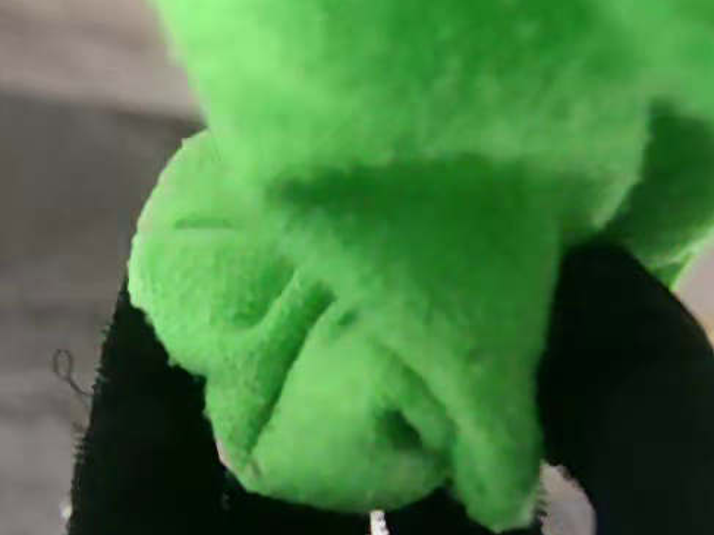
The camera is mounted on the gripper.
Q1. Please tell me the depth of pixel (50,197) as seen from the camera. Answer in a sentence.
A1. It's roughly 43.4 centimeters from the lens.

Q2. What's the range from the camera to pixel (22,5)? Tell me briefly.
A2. 39.8 centimeters from the camera.

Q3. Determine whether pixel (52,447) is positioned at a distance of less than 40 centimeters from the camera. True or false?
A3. False.

